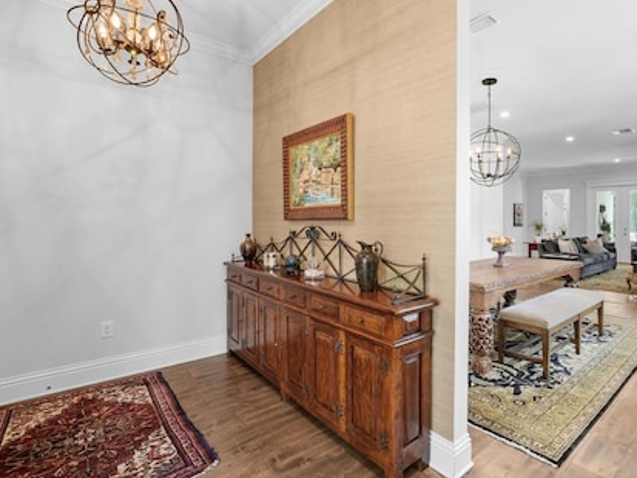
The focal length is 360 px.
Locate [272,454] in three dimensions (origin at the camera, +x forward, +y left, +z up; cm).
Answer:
(223, 23, -123)

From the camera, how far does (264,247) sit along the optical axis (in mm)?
3831

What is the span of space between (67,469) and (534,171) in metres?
12.7

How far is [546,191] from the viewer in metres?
11.0

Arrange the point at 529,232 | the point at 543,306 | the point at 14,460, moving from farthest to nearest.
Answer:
1. the point at 529,232
2. the point at 543,306
3. the point at 14,460

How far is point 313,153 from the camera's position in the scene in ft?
9.57

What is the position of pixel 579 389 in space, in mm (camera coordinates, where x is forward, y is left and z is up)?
(2574, -2043, -1173)

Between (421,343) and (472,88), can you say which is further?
(472,88)

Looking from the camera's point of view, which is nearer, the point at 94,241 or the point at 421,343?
the point at 421,343

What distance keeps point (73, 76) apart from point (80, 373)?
94.9 inches

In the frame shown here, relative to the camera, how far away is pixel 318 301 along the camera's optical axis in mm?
2332

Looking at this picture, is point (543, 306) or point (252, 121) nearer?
point (543, 306)

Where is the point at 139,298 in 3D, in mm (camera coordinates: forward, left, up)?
(3610, 1527, -512)

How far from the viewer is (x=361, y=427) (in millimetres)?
2005

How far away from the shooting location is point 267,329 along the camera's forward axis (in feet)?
9.85

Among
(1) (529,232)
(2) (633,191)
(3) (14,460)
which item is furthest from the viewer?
(1) (529,232)

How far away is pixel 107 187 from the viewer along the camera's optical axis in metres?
3.45

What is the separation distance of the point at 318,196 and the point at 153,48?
1369 mm

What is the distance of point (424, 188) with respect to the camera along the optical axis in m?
1.94

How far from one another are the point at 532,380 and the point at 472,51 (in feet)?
10.2

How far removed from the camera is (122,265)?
11.6 feet

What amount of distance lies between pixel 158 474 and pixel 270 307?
3.83ft

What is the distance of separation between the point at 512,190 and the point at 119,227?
37.1 feet
